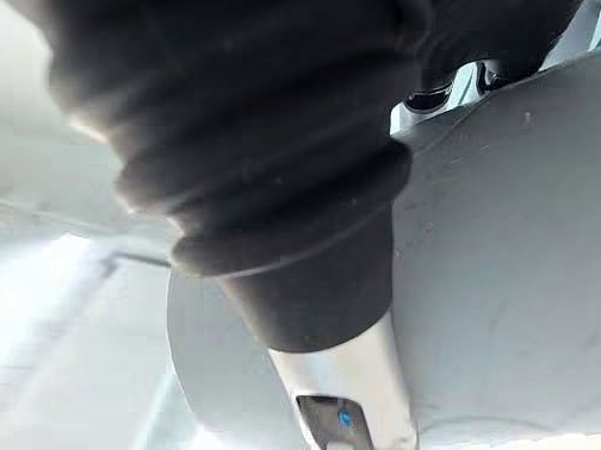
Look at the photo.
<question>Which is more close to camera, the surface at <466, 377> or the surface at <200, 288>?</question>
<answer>surface at <466, 377></answer>
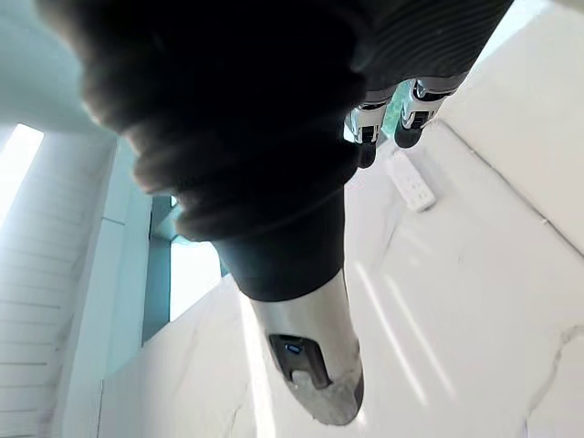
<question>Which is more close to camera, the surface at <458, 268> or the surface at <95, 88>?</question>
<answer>surface at <95, 88></answer>
